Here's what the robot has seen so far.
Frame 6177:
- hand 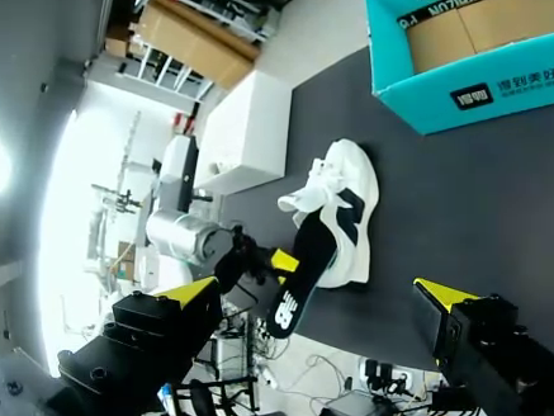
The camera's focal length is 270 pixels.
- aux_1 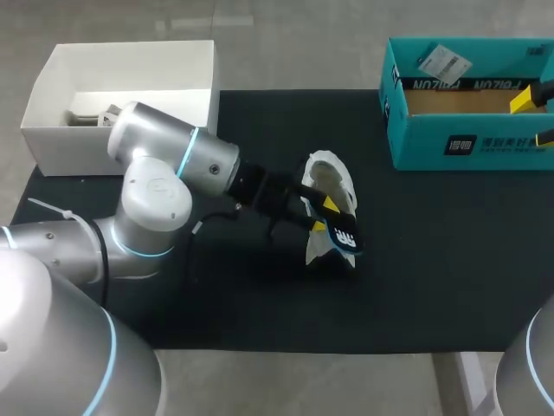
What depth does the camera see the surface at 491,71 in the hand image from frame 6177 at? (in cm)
21.3 cm
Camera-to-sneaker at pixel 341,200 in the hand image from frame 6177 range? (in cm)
46.1 cm
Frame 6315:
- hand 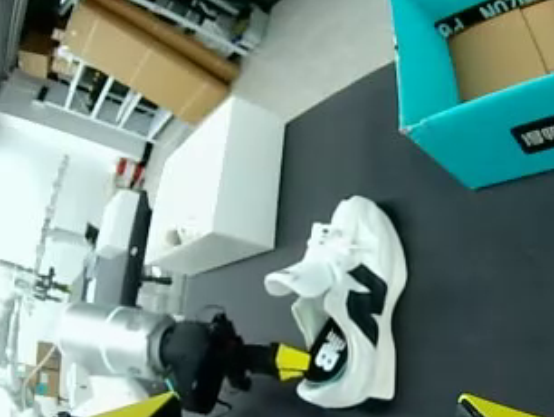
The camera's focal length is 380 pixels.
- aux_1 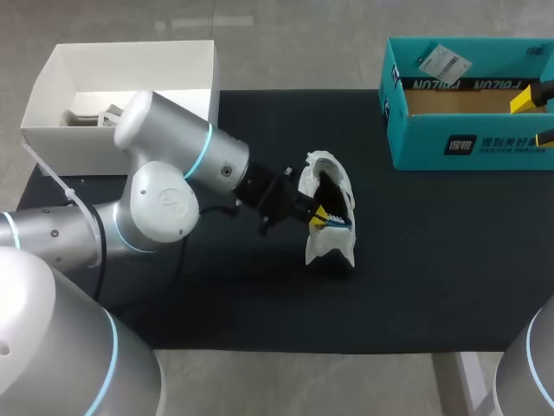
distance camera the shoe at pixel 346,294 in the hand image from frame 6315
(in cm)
44.2 cm
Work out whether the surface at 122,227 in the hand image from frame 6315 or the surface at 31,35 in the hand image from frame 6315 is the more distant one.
The surface at 31,35 in the hand image from frame 6315
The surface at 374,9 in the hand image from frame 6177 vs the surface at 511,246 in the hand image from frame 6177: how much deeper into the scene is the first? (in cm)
11.4 cm
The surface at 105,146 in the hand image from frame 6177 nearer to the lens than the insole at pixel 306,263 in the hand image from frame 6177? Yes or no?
No
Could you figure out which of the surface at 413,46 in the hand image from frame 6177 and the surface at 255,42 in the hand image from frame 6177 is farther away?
The surface at 255,42 in the hand image from frame 6177
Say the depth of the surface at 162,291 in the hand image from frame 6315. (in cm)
219.1 cm
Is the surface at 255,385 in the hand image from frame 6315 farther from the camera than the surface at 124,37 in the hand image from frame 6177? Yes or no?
No
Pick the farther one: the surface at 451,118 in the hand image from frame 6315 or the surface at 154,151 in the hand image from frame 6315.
The surface at 154,151 in the hand image from frame 6315
